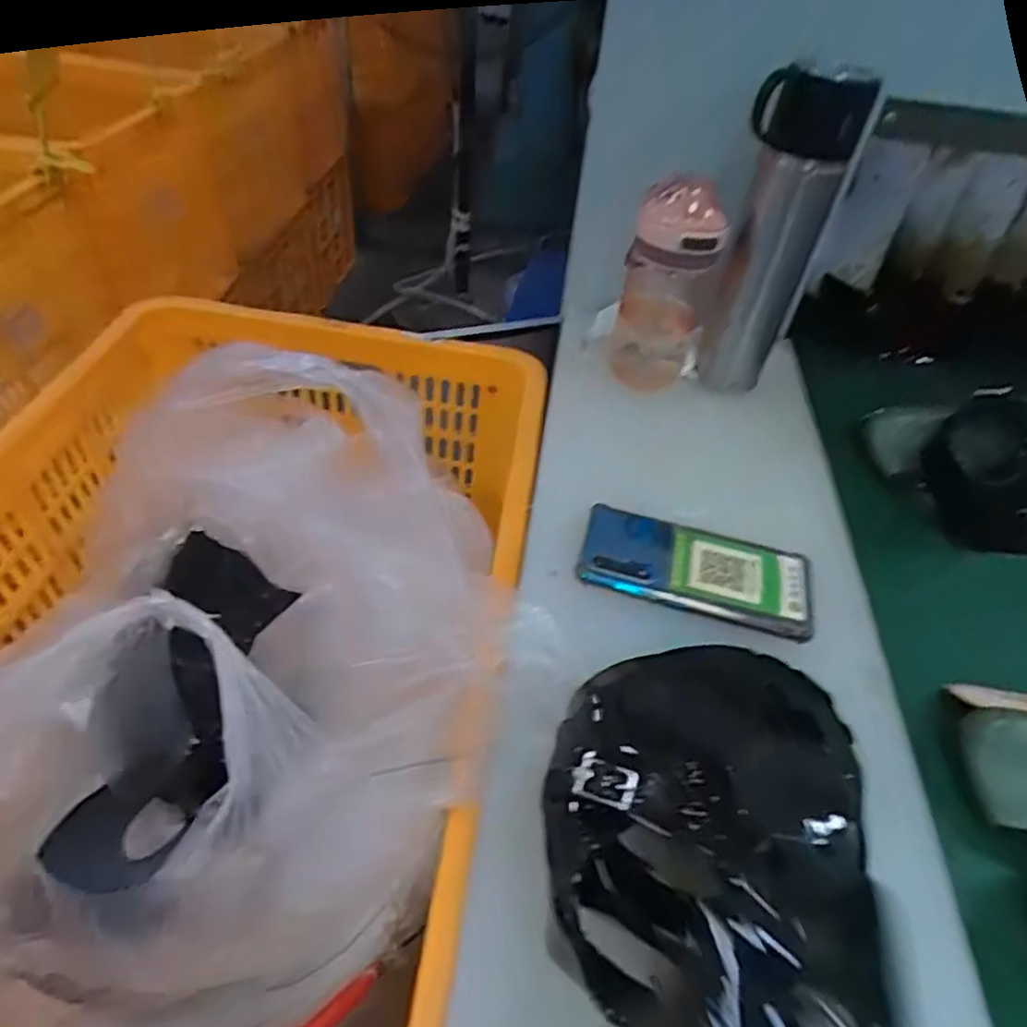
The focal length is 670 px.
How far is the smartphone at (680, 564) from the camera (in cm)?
45.5
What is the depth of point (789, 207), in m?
0.50
